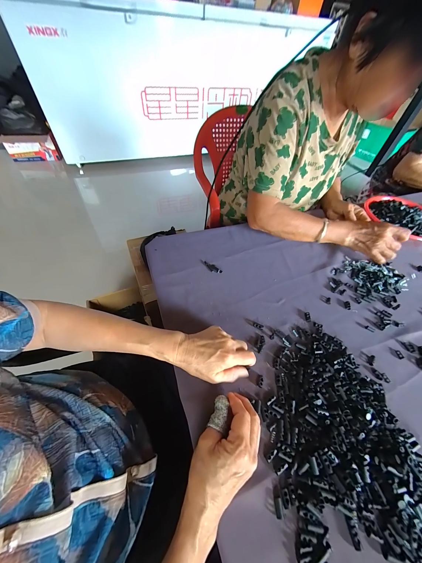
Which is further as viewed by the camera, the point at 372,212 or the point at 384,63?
the point at 372,212

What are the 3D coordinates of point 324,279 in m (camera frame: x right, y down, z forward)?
(0.271, -0.005, 0.502)

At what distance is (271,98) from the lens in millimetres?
473

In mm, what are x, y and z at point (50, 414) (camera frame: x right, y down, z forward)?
(-188, 156, 246)

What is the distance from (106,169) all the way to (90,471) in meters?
2.474

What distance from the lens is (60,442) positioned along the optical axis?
22.7 cm

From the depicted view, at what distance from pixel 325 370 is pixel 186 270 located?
12.95 inches

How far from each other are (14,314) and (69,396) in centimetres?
12.5

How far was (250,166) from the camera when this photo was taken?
54.7 centimetres

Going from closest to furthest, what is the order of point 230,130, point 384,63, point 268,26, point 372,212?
1. point 384,63
2. point 372,212
3. point 230,130
4. point 268,26

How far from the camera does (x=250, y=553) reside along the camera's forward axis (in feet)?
0.767

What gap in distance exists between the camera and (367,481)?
26.4cm

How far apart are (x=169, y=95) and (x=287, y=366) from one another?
232.5 centimetres

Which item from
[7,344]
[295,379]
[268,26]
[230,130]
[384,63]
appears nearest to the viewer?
[7,344]

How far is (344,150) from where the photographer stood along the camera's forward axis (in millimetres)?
607

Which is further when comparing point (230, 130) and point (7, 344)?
point (230, 130)

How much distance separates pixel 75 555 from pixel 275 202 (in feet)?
2.016

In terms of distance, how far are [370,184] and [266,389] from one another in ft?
4.207

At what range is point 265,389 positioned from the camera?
0.336 m

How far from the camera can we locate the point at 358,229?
1.652ft

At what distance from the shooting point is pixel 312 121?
1.624 ft

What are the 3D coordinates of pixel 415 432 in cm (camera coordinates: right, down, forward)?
(31.0, 22.8, 31.7)

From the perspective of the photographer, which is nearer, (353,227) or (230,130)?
(353,227)
